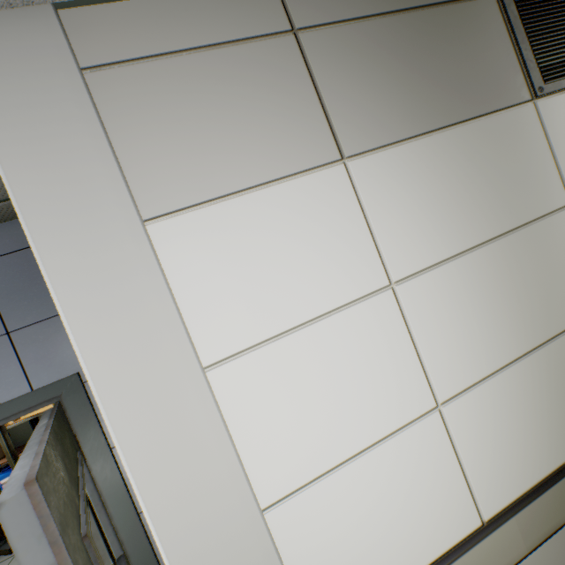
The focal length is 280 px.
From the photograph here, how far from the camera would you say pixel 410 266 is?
109 cm

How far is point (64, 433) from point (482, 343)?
197 centimetres

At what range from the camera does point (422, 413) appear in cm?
106

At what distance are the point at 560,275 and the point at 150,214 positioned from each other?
5.56ft

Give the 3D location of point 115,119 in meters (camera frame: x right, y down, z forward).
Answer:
(-0.52, -0.51, 0.88)

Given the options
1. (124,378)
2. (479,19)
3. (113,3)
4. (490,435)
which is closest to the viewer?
(124,378)

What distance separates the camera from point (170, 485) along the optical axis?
829mm

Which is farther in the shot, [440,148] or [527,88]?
[527,88]

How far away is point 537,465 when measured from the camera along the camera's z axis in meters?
1.17

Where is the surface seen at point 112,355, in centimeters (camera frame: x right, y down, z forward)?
(-49, 21, 81)

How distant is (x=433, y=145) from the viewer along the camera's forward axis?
114cm

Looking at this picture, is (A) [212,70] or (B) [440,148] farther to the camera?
(B) [440,148]

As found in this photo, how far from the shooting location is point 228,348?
92cm

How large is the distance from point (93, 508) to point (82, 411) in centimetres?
56

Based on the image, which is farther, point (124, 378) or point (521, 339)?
point (521, 339)

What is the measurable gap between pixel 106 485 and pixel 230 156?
7.34ft

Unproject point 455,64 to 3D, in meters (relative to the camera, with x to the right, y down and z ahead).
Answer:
(0.73, -0.92, 1.19)

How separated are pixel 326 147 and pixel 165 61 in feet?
1.97

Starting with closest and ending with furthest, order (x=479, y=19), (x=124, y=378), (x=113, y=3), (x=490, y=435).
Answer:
(x=124, y=378) → (x=113, y=3) → (x=490, y=435) → (x=479, y=19)

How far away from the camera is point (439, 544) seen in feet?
3.43

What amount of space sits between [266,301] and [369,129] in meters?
0.77

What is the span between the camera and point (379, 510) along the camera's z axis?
1.00 m

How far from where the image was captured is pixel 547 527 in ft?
3.59
